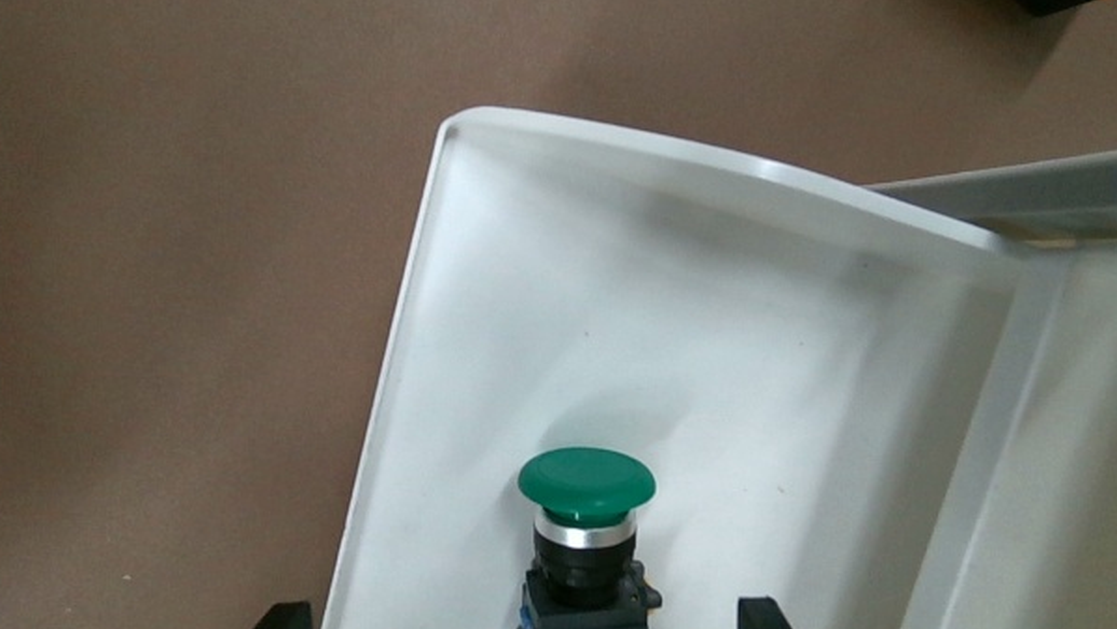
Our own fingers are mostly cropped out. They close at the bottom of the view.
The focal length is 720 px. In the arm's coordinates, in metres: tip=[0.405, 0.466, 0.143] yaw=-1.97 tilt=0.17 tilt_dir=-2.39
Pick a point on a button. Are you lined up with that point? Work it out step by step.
Button: at (586, 590)
Where the gripper would land: (507, 516)
Error right in the picture ≈ 0.019 m
Error up in the picture ≈ -0.012 m
Picture right, in the arm's axes = (cos(yaw), sin(yaw)) = (cos(-1.97), sin(-1.97)) = (-0.389, -0.921)
Picture up, in the arm's axes = (-sin(yaw), cos(yaw)) = (0.921, -0.389)
Move = error right · picture right + error up · picture up = 0.019 · (-0.389, -0.921) + (-0.012) · (0.921, -0.389) = (-0.018, -0.013) m
Target = tip + move = (0.405, 0.466) + (-0.018, -0.013) = (0.387, 0.453) m
Length of the move = √((-0.018)² + (-0.013)²) = 0.022 m
Lined up (within 0.02 m)? 0.022 ≥ 0.02, so no
